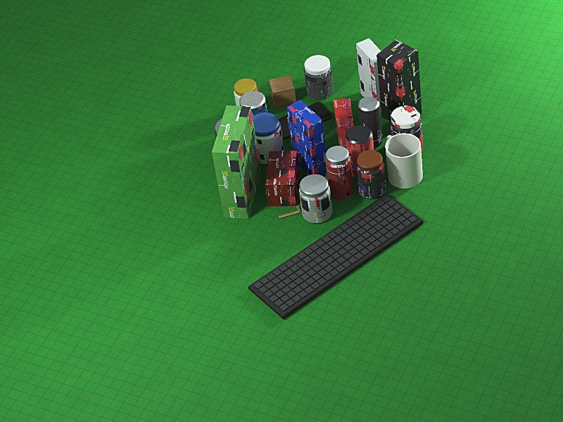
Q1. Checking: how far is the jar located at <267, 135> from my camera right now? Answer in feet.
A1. 13.4

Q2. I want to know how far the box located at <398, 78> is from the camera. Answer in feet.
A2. 13.4

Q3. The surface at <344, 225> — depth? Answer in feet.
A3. 13.0

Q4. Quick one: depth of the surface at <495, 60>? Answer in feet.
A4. 14.3

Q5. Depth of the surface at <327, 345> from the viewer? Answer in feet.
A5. 12.2

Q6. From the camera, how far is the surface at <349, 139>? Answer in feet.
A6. 13.2

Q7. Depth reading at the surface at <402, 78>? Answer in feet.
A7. 13.4

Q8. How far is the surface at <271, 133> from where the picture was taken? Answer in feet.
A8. 13.4

